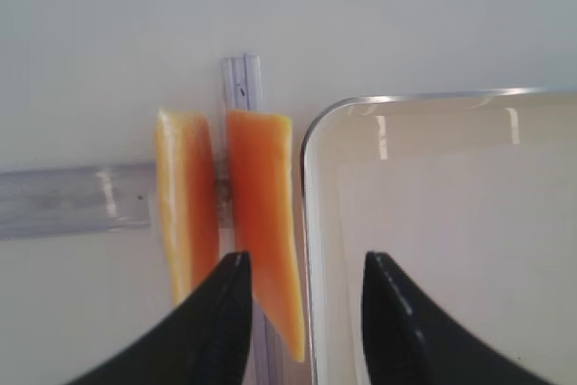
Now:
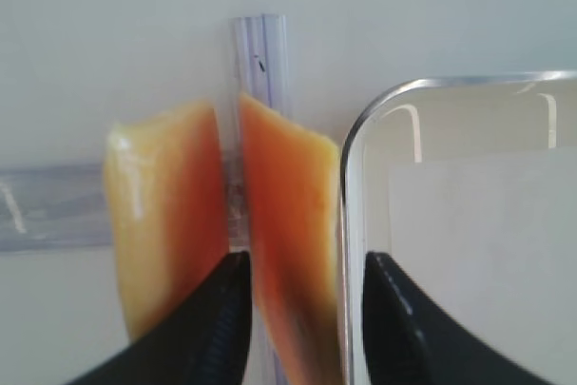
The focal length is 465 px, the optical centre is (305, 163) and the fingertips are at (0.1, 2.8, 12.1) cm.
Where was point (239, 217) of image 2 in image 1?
[224, 204]
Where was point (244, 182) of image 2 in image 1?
[229, 175]
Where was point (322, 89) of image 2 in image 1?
[287, 107]
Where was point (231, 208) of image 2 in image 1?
[219, 198]
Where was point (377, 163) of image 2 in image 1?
[329, 164]
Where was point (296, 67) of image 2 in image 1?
[267, 92]
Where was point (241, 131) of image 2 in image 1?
[228, 136]
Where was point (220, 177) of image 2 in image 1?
[212, 173]
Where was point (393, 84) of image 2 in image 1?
[341, 99]
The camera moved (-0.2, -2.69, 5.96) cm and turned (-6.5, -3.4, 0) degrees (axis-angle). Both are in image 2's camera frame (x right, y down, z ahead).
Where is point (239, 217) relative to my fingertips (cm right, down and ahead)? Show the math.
Same point in image 1: (224, 204)
Lens distortion: small
Without the rotation = (224, 204) rotated by (6.5, 3.4, 0) degrees = (252, 151)
Disparity in y = 151 - 217 = -66 px
Pixels from centre = 151 - 163 = -12 px
Depth = (focal length * move down - pixels from centre * move ahead) / disparity = (465 * (-2.69) - (-12) * 5.96) / (-66) = (-1250.85 - (-71.52)) / (-66) = -1179.33 / (-66) = 17.9 cm
Right of the camera = (x - centre x) * depth / focal length = (239 - 305) * 17.9 / 465 = -2.5 cm
Down from the camera = (y - centre y) * depth / focal length = (217 - 163) * 17.9 / 465 = 2.1 cm
Offset = (right, down, depth) - fingertips = (-2.5, 2.1, 17.9) - (0.1, 2.8, 12.1) = (-2.6, -0.7, 5.8) cm
Between the fingers? no
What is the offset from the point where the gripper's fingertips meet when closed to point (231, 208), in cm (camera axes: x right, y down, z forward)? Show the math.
Same point in image 1: (219, 198)
Lens distortion: small
Without the rotation = (219, 198) rotated by (6.5, 3.4, 0) degrees = (247, 145)
Disparity in y = 145 - 208 = -63 px
Pixels from centre = 145 - 163 = -18 px
Depth = (focal length * move down - pixels from centre * move ahead) / disparity = (465 * (-2.69) - (-18) * 5.96) / (-63) = (-1250.85 - (-107.28)) / (-63) = -1143.57 / (-63) = 18.2 cm
Right of the camera = (x - centre x) * depth / focal length = (231 - 305) * 18.2 / 465 = -2.9 cm
Down from the camera = (y - centre y) * depth / focal length = (208 - 163) * 18.2 / 465 = 1.8 cm
Offset = (right, down, depth) - fingertips = (-2.9, 1.8, 18.2) - (0.1, 2.8, 12.1) = (-3.0, -1.0, 6.1) cm
Between the fingers? no
